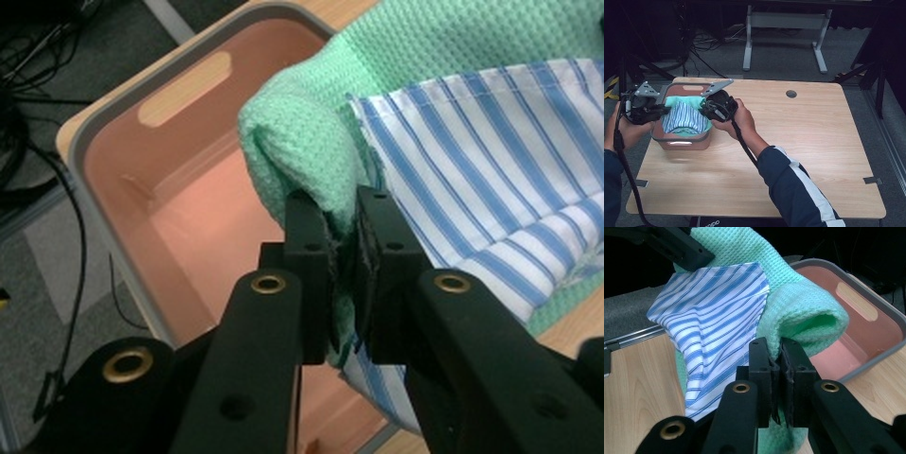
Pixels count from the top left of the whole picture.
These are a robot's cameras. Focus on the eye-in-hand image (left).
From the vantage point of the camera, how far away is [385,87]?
0.122m

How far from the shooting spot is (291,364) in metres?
0.057

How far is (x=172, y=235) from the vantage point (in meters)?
0.328

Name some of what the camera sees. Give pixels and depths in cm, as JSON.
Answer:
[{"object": "striped cloth", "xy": [518, 170], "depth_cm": 11.2}, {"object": "green cloth", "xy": [302, 143], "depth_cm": 9.5}, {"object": "bin", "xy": [189, 190], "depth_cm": 34.2}]

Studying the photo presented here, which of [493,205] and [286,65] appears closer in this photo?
[493,205]

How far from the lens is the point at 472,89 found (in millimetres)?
111

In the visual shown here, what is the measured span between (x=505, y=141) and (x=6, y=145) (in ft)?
5.478

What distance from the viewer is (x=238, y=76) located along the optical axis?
326mm

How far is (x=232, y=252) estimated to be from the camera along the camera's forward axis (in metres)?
0.312

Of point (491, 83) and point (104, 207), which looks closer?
point (491, 83)

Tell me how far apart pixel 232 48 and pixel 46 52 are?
1666 mm

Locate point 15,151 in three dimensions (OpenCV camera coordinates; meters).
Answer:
(-0.945, -0.246, 1.343)

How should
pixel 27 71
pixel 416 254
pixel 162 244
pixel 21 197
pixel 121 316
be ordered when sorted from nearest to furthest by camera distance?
1. pixel 416 254
2. pixel 162 244
3. pixel 121 316
4. pixel 21 197
5. pixel 27 71

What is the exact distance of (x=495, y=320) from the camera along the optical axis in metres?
0.063

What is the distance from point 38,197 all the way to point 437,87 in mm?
1374

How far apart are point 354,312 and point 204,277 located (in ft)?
0.739

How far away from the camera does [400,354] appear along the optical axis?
0.083m

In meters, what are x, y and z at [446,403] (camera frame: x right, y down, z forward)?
(0.024, 0.029, 0.066)
